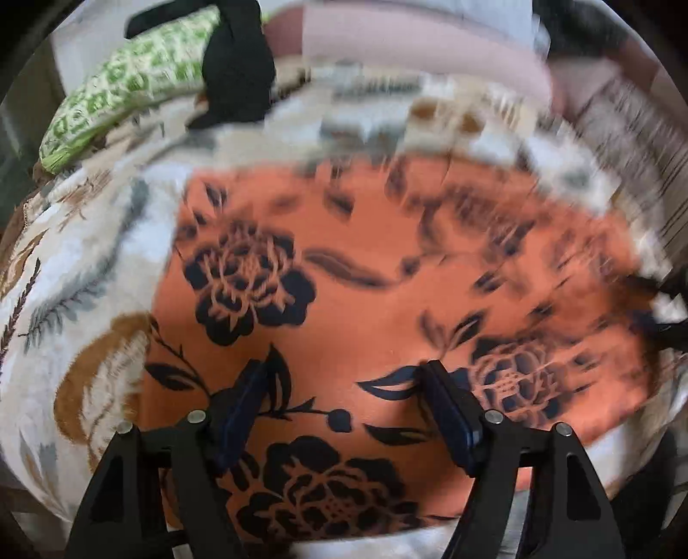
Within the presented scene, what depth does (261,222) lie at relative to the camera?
0.15 meters

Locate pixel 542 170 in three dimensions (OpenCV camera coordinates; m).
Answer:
(0.305, -0.190, 0.283)

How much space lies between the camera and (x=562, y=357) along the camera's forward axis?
111 millimetres

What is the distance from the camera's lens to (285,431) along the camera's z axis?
9.8 centimetres

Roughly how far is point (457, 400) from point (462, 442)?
17 millimetres

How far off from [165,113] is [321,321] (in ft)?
1.52

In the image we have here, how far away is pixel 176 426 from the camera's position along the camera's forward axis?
6.5 centimetres

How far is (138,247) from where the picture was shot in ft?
0.51

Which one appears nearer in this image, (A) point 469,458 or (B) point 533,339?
(A) point 469,458

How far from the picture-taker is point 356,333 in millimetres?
122

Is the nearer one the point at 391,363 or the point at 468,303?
the point at 391,363

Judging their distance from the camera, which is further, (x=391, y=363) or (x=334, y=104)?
(x=334, y=104)

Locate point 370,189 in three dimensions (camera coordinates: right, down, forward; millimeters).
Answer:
(20, -74, 175)

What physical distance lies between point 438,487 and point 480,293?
108mm

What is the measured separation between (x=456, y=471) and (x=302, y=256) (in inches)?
5.20

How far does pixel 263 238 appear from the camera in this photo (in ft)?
0.48

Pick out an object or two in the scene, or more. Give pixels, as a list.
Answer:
- long pink bolster [409, 47]
- green-and-white patterned pillow [129, 82]
- black cloth [237, 73]

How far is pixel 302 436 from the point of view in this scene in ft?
0.32
